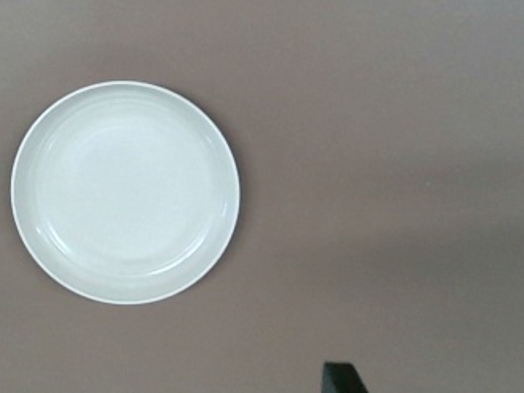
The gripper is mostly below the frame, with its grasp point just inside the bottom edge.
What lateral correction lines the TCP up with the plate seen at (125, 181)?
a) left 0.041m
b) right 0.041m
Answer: a
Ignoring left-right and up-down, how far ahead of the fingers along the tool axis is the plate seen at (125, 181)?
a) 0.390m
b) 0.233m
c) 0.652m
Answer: a
